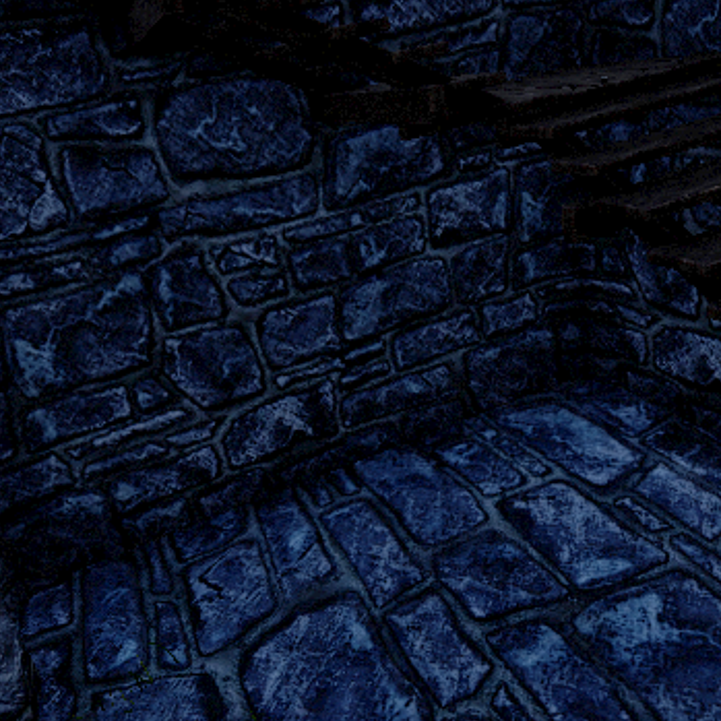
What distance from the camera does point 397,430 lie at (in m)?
6.69

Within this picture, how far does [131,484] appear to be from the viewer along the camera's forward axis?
576 cm

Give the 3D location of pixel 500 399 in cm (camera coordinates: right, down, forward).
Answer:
(145, 38, 709)

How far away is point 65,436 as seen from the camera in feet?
17.7

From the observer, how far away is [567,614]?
463cm

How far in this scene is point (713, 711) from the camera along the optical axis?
154 inches

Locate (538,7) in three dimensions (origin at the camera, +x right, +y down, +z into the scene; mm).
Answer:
(1563, -3141, 5710)

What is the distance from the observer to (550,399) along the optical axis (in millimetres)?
7061

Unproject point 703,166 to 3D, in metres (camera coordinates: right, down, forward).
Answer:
(1.93, -1.12, 3.79)

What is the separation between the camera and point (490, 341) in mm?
6783

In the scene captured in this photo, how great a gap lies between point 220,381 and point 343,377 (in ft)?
3.86

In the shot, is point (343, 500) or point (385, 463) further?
point (385, 463)

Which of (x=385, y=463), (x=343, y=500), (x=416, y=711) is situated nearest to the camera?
(x=416, y=711)

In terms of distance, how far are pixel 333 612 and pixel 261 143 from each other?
11.9 feet

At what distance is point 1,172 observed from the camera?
4.54 metres

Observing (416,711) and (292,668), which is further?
(292,668)

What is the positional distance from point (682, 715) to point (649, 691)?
7.8 inches

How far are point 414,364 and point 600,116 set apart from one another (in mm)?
3283

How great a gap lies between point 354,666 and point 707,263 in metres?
3.28

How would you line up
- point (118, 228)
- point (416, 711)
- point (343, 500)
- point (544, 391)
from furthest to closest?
point (544, 391) > point (343, 500) > point (118, 228) > point (416, 711)

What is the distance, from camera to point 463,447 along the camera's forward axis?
6.55 metres

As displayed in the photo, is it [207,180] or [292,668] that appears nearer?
[292,668]

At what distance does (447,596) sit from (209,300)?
2935mm
